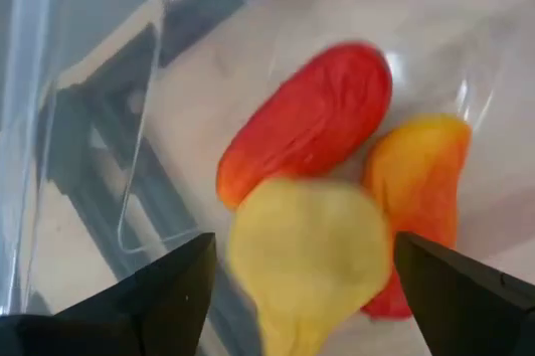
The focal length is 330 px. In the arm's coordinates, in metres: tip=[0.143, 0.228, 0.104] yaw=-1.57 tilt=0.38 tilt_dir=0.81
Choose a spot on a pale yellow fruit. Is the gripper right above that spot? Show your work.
Pale yellow fruit: at (305, 251)
Where the gripper would land: (332, 214)
Error right in the picture ≈ -0.013 m
Error up in the picture ≈ -0.019 m
Picture right, in the arm's axes = (cos(yaw), sin(yaw)) = (cos(-1.57), sin(-1.57)) = (0.001, -1.000)
Picture up, in the arm's axes = (-sin(yaw), cos(yaw)) = (1.000, 0.001)
Move = error right · picture right + error up · picture up = -0.013 · (0.001, -1.000) + (-0.019) · (1.000, 0.001) = (-0.019, 0.013) m
Goal = tip + move = (0.143, 0.228) + (-0.019, 0.013) = (0.124, 0.241) m
Length of the move = √((-0.019)² + 0.013²) = 0.023 m
Lined up (within 0.02 m)? 0.023 ≥ 0.02, so no
